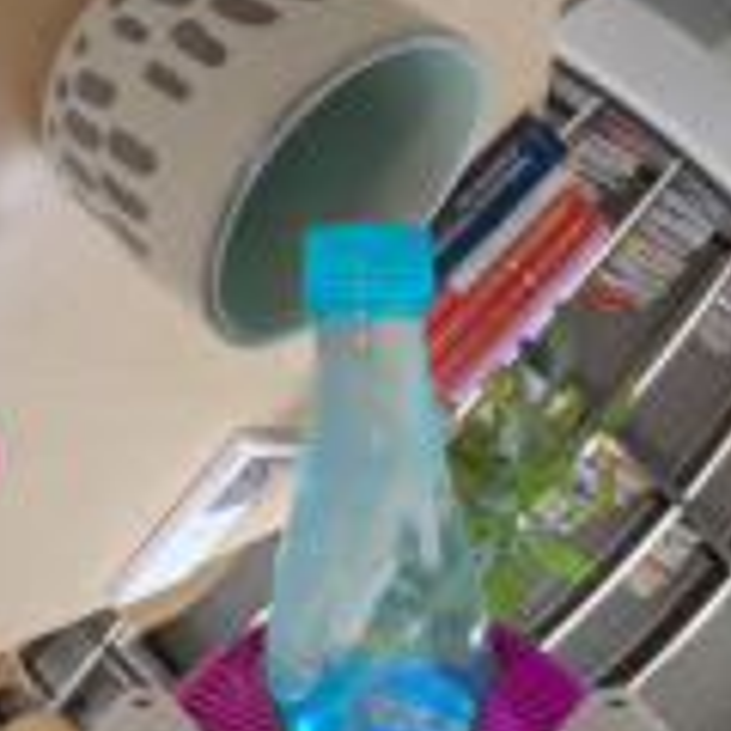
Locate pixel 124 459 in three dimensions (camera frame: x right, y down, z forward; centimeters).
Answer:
(-15.8, 5.9, 32.0)

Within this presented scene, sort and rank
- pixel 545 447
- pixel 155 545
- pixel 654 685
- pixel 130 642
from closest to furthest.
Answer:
1. pixel 155 545
2. pixel 545 447
3. pixel 654 685
4. pixel 130 642

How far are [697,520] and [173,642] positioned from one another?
243.3 centimetres

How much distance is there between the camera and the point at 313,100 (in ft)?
0.274

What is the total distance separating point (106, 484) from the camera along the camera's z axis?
0.320 metres

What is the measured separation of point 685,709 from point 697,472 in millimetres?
1217

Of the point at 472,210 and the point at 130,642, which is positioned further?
the point at 130,642

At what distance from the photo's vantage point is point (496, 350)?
16.96 inches

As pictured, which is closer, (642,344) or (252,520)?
(252,520)

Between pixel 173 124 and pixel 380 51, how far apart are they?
0.041m

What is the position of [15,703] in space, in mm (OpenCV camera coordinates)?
(-1180, 1087, 1183)

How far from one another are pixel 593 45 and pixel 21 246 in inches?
92.72

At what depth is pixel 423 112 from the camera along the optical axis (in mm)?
148

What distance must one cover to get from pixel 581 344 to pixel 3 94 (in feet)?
7.116

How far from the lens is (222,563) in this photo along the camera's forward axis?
1.027 m

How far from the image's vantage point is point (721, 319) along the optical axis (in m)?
1.741

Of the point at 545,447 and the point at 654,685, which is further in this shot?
the point at 654,685

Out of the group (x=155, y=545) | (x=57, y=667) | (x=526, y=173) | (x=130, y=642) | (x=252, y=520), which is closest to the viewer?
(x=526, y=173)

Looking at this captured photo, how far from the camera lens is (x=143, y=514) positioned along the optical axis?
1.345 ft

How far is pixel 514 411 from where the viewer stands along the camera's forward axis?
548mm

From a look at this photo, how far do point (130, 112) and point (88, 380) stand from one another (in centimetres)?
17.6

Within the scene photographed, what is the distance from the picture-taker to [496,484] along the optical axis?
1.793ft

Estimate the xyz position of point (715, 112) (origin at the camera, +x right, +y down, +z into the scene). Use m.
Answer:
(1.429, -1.083, 1.645)
